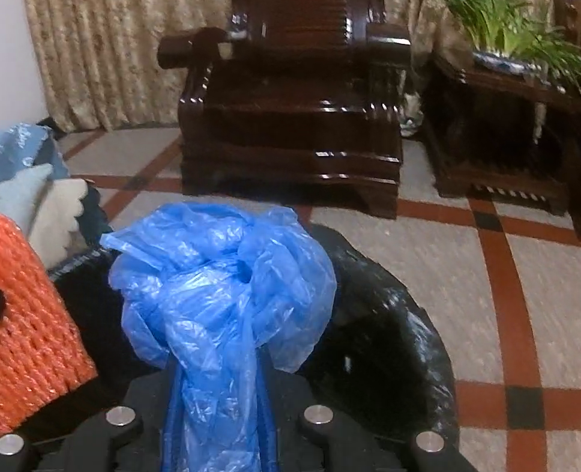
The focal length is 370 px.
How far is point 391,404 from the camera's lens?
0.22m

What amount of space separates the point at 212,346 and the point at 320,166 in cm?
112.6

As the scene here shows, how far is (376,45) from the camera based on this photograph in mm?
936

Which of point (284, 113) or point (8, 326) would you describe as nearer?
point (8, 326)

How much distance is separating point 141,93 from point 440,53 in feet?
5.63

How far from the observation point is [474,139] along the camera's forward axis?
1.24m

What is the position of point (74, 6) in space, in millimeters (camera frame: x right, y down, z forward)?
(-1256, -1482, 1685)

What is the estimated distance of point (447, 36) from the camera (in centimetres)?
144.7

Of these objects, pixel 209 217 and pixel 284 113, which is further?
pixel 284 113

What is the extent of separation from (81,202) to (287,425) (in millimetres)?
539

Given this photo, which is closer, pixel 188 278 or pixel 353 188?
pixel 188 278

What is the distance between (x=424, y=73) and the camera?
156.2 centimetres

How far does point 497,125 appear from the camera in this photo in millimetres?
1281

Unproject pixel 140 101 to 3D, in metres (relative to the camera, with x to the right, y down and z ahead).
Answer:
(-0.910, -0.859, 2.069)

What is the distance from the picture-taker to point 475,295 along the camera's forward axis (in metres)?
0.94

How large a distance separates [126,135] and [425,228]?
177.5 centimetres

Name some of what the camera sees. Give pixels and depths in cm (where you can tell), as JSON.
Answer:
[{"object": "bin", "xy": [398, 322], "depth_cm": 23.4}, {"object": "orange net", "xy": [8, 340]}, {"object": "crumpled blue plastic bag", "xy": [218, 286], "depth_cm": 11.7}]

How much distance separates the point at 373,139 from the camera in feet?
3.63
